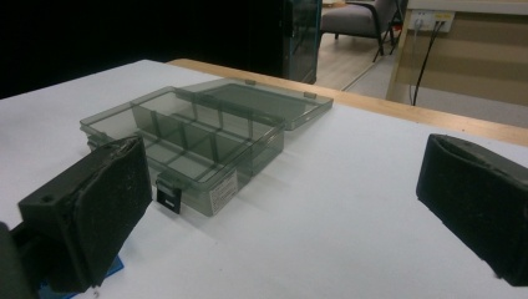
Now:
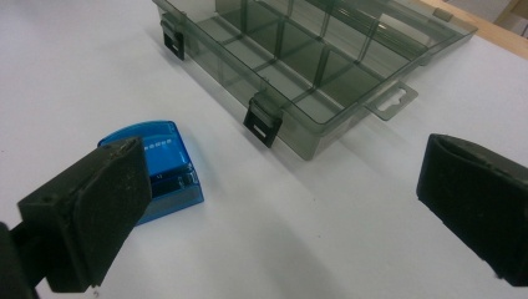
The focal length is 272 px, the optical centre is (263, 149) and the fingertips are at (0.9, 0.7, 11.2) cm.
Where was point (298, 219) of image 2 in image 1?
[203, 261]
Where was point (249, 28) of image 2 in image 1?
[164, 133]
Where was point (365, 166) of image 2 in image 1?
[257, 209]
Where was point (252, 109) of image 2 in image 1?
[158, 187]
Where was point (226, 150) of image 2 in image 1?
[143, 224]
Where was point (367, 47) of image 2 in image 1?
[252, 127]
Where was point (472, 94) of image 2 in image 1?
[336, 142]
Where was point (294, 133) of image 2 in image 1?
[198, 199]
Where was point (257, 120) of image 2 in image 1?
[165, 195]
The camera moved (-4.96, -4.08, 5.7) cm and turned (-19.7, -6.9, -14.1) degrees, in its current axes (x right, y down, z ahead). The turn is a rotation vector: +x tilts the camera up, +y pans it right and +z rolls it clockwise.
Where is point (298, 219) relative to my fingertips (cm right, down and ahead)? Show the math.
In image 1: (203, 261)
Lens distortion: small
Without the rotation = (203, 261) rotated by (19.7, 6.9, 14.1) degrees = (227, 149)
Parallax in x = 227 − 298 = -71 px
Pixels from centre = 227 − 263 = -36 px
Depth = (focal length × move right − pixels from centre × move ahead) ÷ parallax = (272 × (-4.96) − (-36) × 5.7) ÷ (-71) = (-1349.12 − (-205.2)) ÷ (-71) = -1143.92 ÷ (-71) = 16.1 cm
Right of the camera = (x − centre x) × depth ÷ focal length = (298 − 263) × 16.1 ÷ 272 = 2.1 cm
Down from the camera = (y − centre y) × depth ÷ focal length = (219 − 149) × 16.1 ÷ 272 = 4.1 cm
Offset = (right, down, depth) − fingertips = (2.1, 4.1, 16.1) − (0.9, 0.7, 11.2) = (1.2, 3.4, 4.9) cm
Between the fingers? no
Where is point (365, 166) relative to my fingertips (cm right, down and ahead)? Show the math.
In image 1: (257, 209)
Lens distortion: small
Without the rotation = (257, 209) rotated by (19.7, 6.9, 14.1) degrees = (287, 116)
Parallax in x = 287 − 365 = -78 px
Pixels from centre = 287 − 263 = 24 px
Depth = (focal length × move right − pixels from centre × move ahead) ÷ parallax = (272 × (-4.96) − 24 × 5.7) ÷ (-78) = (-1349.12 − 136.8) ÷ (-78) = -1485.92 ÷ (-78) = 19.1 cm
Right of the camera = (x − centre x) × depth ÷ focal length = (365 − 263) × 19.1 ÷ 272 = 7.2 cm
Down from the camera = (y − centre y) × depth ÷ focal length = (166 − 149) × 19.1 ÷ 272 = 1.2 cm
Offset = (right, down, depth) − fingertips = (7.2, 1.2, 19.1) − (0.9, 0.7, 11.2) = (6.3, 0.5, 7.9) cm
Between the fingers? no
